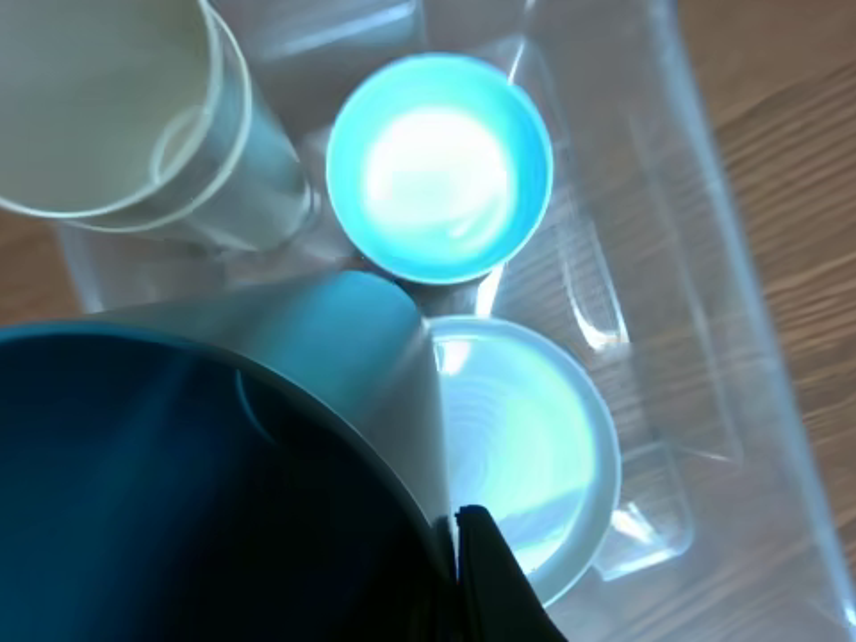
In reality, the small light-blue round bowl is 4.7 inches wide.
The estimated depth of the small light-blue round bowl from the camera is 13.3 inches.
